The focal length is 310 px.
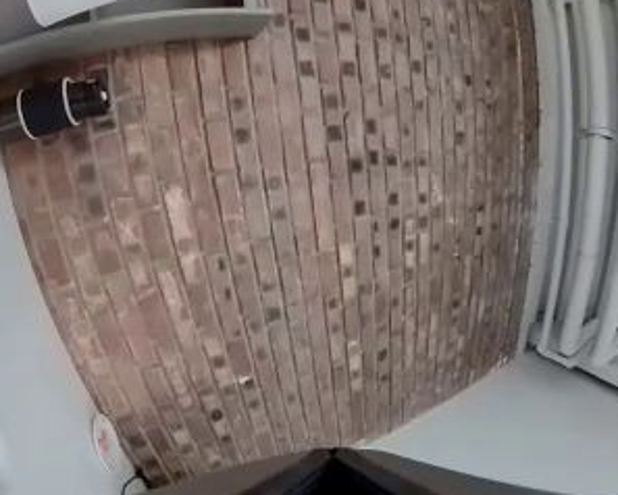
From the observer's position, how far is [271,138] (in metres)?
0.732

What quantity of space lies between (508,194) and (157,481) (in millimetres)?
1617

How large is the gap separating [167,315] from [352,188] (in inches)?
22.27

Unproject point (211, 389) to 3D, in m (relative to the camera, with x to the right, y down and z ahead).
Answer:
(-0.268, 0.375, 0.770)

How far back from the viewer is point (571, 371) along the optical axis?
50.59 inches

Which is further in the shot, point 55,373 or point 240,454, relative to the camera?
point 240,454

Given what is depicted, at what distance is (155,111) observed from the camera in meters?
0.621

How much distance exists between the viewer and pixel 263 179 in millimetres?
741

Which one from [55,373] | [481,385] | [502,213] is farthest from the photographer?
[481,385]

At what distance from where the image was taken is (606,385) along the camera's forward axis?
44.30 inches

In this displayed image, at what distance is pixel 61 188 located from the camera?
566 millimetres

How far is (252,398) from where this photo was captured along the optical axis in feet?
2.711

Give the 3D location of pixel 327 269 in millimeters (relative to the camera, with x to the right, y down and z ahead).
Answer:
(50, 58, 851)

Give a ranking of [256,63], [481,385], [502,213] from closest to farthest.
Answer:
[256,63] < [502,213] < [481,385]

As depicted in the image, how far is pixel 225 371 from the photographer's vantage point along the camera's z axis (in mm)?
780

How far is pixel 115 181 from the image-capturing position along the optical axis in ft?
2.004

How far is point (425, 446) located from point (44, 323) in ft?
4.267

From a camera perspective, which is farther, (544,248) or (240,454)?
(544,248)

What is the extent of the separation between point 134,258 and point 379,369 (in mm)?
828

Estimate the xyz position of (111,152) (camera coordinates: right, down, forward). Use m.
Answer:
(-0.404, -0.205, 0.599)

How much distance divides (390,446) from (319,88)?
1253mm

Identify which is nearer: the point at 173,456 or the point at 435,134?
the point at 173,456

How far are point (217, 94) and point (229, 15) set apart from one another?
0.572 feet
